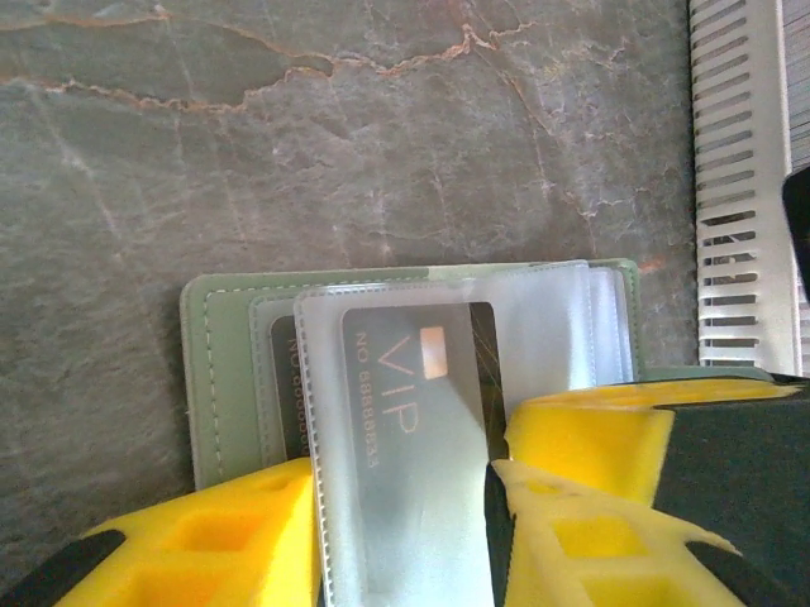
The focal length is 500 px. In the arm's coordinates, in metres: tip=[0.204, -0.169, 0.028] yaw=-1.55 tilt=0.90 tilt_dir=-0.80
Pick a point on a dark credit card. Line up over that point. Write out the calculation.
Dark credit card: pixel (408, 417)
Where the gripper would land: (388, 484)
Error right in the image ~ 0.005 m
Error up in the image ~ 0.013 m
Image right, in the arm's axes = (cos(yaw), sin(yaw)) = (cos(-1.55), sin(-1.55)) = (0.021, -1.000)
Image up, in the arm's axes = (-sin(yaw), cos(yaw)) = (1.000, 0.021)
Move = error right * image right + error up * image up = 0.005 * (0.021, -1.000) + 0.013 * (1.000, 0.021) = (0.013, -0.005) m
Goal = tip + move = (0.204, -0.169) + (0.013, -0.005) = (0.217, -0.174) m
Length of the move = sqrt(0.013**2 + (-0.005)**2) = 0.014 m
Already lined up (within 0.02 m)? 0.014 < 0.02, so yes
